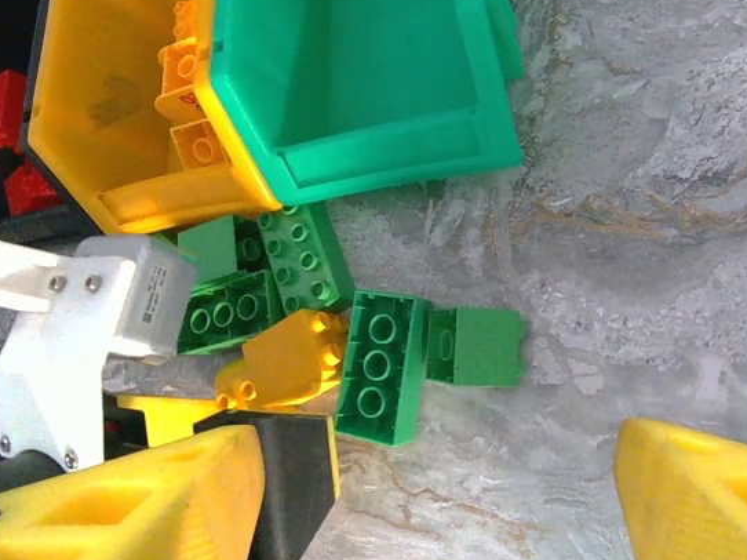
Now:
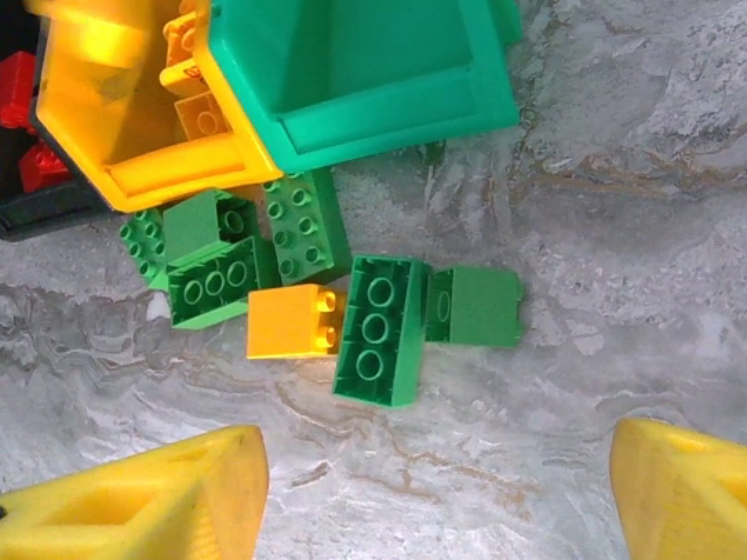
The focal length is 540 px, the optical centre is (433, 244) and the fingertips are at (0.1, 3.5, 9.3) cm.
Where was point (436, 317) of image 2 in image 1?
[438, 355]
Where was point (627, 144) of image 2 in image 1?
[628, 185]
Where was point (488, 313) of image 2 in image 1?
[490, 352]
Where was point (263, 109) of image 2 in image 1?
[264, 143]
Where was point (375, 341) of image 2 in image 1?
[377, 378]
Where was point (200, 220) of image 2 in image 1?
[200, 249]
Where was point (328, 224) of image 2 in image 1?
[330, 257]
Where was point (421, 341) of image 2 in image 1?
[422, 378]
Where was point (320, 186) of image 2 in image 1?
[318, 220]
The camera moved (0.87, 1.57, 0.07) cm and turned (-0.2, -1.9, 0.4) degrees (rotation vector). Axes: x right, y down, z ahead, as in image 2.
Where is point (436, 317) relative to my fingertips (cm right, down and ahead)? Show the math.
In image 1: (438, 355)
Lens distortion: small
Without the rotation = (438, 355) rotated by (0.2, 1.9, -0.4) degrees = (457, 353)
Disparity in y = 353 − 317 = 36 px
Pixels from centre = 353 − 244 = 109 px
Depth = (focal length × move down − pixels from centre × move ahead) / disparity = (540 × 1.57 − 109 × 0.07) / 36 = (847.8 − 7.63) / 36 = 840.17 / 36 = 23.3 cm
Right of the camera = (x − centre x) × depth / focal length = (436 − 433) × 23.3 / 540 = 0.1 cm
Down from the camera = (y − centre y) × depth / focal length = (317 − 244) × 23.3 / 540 = 3.1 cm
Offset = (right, down, depth) − fingertips = (0.1, 3.1, 23.3) − (0.1, 3.5, 9.3) = (0.0, -0.4, 14.0) cm
Between the fingers? no
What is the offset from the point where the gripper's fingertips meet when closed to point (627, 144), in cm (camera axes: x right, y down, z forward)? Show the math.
In image 1: (628, 185)
Lens distortion: small
Without the rotation = (628, 185) rotated by (0.2, 1.9, -0.4) degrees = (648, 181)
Disparity in y = 181 − 144 = 37 px
Pixels from centre = 181 − 244 = -63 px
Depth = (focal length × move down − pixels from centre × move ahead) / disparity = (540 × 1.57 − (-63) × 0.07) / 37 = (847.8 − (-4.41)) / 37 = 852.21 / 37 = 23.0 cm
Right of the camera = (x − centre x) × depth / focal length = (627 − 433) × 23.0 / 540 = 8.3 cm
Down from the camera = (y − centre y) × depth / focal length = (144 − 244) × 23.0 / 540 = -4.3 cm
Offset = (right, down, depth) − fingertips = (8.3, -4.3, 23.0) − (0.1, 3.5, 9.3) = (8.2, -7.8, 13.7) cm
Between the fingers? no
